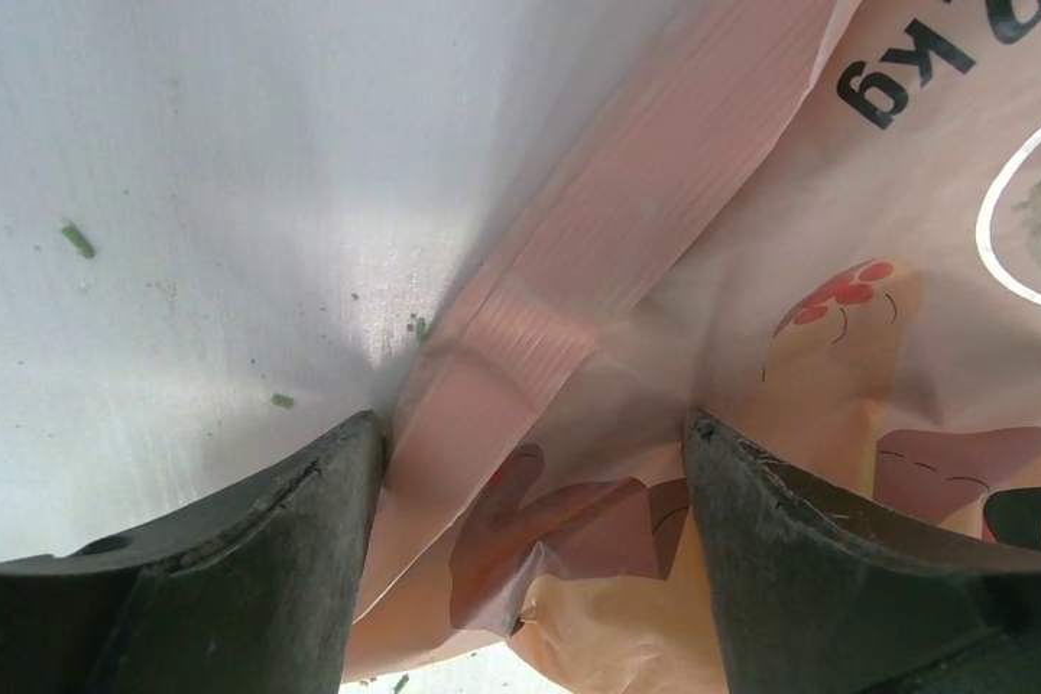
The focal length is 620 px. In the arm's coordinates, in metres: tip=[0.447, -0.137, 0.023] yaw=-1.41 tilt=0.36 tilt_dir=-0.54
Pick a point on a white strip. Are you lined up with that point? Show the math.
White strip: pixel (1002, 181)
Where the gripper would land: (530, 416)
Error right in the picture ≈ 0.101 m
Error up in the picture ≈ 0.055 m
Picture right, in the arm's axes = (cos(yaw), sin(yaw)) = (cos(-1.41), sin(-1.41)) = (0.160, -0.987)
Picture up, in the arm's axes = (-sin(yaw), cos(yaw)) = (0.987, 0.160)
Move = error right · picture right + error up · picture up = 0.101 · (0.160, -0.987) + 0.055 · (0.987, 0.160) = (0.070, -0.091) m
Goal = tip + move = (0.447, -0.137) + (0.070, -0.091) = (0.517, -0.228) m
Distance to move = √(0.070² + (-0.091)²) = 0.115 m
Lined up (within 0.02 m)? 0.115 ≥ 0.02, so no
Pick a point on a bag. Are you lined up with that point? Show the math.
Bag: pixel (895, 314)
Where the gripper would land: (530, 416)
Error right in the picture ≈ 0.088 m
Error up in the picture ≈ 0.022 m
Picture right, in the arm's axes = (cos(yaw), sin(yaw)) = (cos(-1.41), sin(-1.41)) = (0.160, -0.987)
Picture up, in the arm's axes = (-sin(yaw), cos(yaw)) = (0.987, 0.160)
Move = error right · picture right + error up · picture up = 0.088 · (0.160, -0.987) + 0.022 · (0.987, 0.160) = (0.036, -0.083) m
Goal = tip + move = (0.447, -0.137) + (0.036, -0.083) = (0.483, -0.220) m
Distance to move = √(0.036² + (-0.083)²) = 0.090 m
Lined up (within 0.02 m)? 0.090 ≥ 0.02, so no
